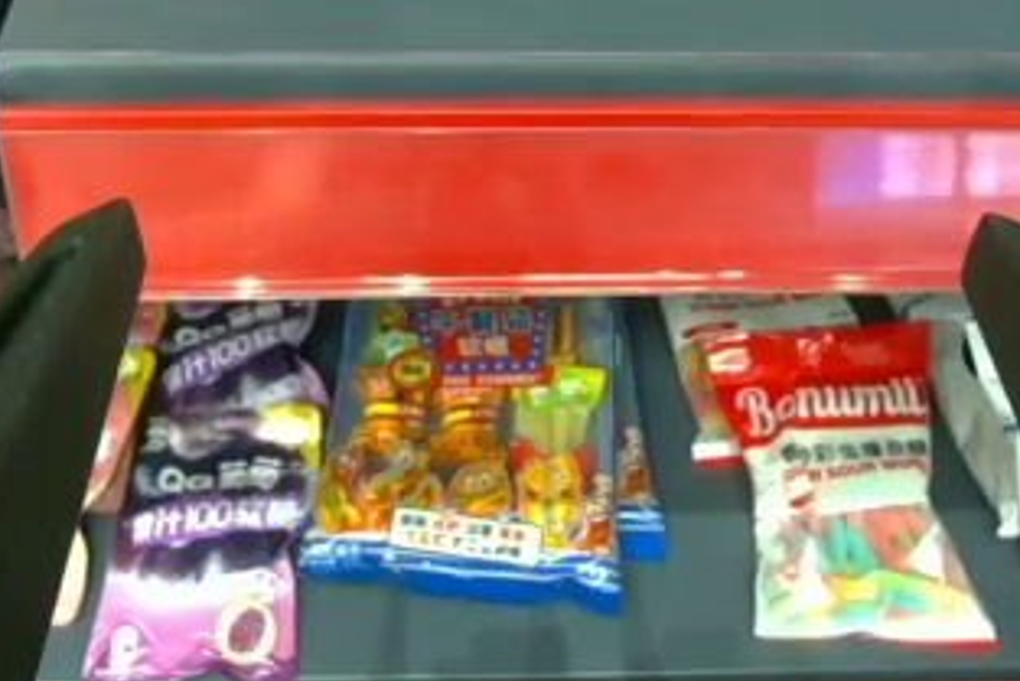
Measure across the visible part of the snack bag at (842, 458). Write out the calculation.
True size ≈ 16.5 cm
Opposite edges: (819, 331), (875, 633)
Size in pixels = √((875 - 819)² + (633 - 331)²) = 307 px
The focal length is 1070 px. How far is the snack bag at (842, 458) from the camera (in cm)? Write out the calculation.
Distance = focal length · true size / size in pixels = 1070 · 16.5 / 307 = 57.5 cm
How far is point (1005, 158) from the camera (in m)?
0.21
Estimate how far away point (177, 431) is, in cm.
58.0
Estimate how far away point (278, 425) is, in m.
0.58
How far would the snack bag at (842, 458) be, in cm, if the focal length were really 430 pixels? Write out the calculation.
Distance = focal length · true size / size in pixels = 430 · 16.5 / 307 = 23.1 cm
